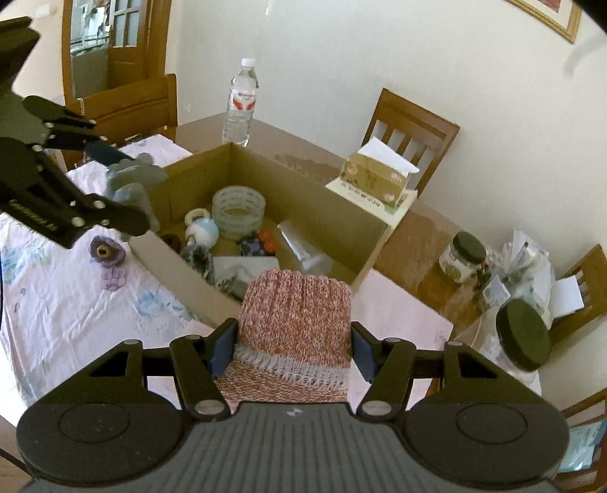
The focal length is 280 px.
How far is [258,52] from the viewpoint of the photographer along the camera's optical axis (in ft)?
4.162

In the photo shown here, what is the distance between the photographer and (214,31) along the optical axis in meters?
1.300

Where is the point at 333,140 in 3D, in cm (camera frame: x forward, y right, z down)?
(136.8, 20.2, -62.2)

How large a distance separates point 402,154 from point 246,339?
4.209 ft

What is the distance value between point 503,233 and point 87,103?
164.2 cm

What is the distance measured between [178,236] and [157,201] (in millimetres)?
64

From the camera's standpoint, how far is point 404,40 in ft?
2.872

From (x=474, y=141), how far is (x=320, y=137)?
784 mm

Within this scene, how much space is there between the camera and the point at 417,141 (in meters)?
1.082

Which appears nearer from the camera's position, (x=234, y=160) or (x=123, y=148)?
(x=234, y=160)

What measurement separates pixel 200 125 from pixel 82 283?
552mm

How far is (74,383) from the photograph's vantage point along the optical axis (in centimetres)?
5.2

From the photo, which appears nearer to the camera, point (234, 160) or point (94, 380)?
point (94, 380)

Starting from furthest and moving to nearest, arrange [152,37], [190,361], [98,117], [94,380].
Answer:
[152,37], [98,117], [190,361], [94,380]

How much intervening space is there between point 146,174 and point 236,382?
0.557 ft

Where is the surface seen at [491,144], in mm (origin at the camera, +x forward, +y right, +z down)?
(921, 848, -497)

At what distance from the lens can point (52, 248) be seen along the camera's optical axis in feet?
1.073

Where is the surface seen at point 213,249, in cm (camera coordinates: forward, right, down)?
(39.8, -11.8, -1.5)

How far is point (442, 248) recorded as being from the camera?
0.535m

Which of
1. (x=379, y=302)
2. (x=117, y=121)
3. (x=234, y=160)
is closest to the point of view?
(x=379, y=302)

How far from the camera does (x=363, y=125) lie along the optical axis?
4.037ft

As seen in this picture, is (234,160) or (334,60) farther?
(334,60)

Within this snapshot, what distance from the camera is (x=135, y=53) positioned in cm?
148.6
